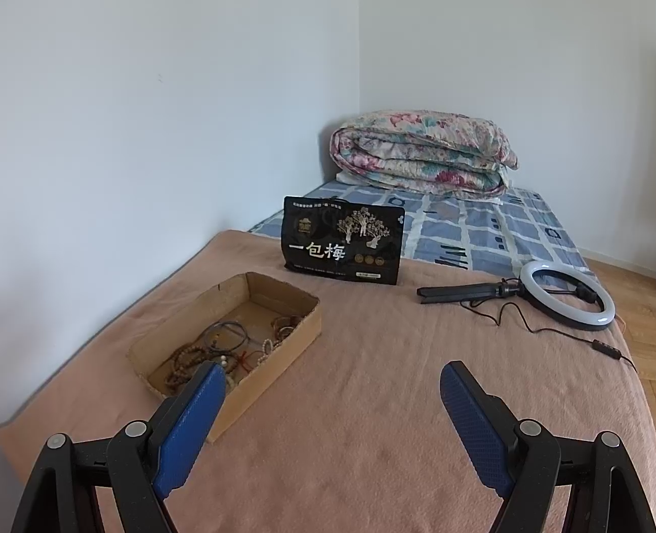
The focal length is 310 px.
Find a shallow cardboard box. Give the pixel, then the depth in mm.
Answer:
(284, 343), 378 mm

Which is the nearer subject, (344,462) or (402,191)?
(344,462)

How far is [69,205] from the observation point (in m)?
0.383

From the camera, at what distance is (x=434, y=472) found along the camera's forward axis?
0.883ft

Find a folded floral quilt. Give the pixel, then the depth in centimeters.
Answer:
(423, 151), 109.5 centimeters

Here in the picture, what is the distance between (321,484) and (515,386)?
293mm

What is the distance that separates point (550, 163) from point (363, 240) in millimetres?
1361

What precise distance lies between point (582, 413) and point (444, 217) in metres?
0.749

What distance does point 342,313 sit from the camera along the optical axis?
1.707 feet

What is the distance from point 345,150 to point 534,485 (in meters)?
1.247

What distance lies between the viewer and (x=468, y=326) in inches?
18.89

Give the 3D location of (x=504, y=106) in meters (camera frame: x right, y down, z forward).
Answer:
(0.869, -0.807, 1.222)

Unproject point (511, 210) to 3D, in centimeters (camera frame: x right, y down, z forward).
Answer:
(70.4, -22.1, 103.9)

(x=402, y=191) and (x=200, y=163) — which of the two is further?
(x=402, y=191)

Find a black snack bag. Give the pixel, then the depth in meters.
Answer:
[343,241], 0.585 meters

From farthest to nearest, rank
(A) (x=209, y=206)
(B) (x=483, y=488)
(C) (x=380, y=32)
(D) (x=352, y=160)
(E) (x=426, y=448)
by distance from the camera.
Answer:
1. (C) (x=380, y=32)
2. (D) (x=352, y=160)
3. (A) (x=209, y=206)
4. (E) (x=426, y=448)
5. (B) (x=483, y=488)

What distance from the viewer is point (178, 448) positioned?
70 mm

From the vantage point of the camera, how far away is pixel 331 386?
38.5 cm

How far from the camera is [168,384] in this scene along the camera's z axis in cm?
36.2

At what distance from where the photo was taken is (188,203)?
2.149 ft

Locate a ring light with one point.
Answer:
[567,300]
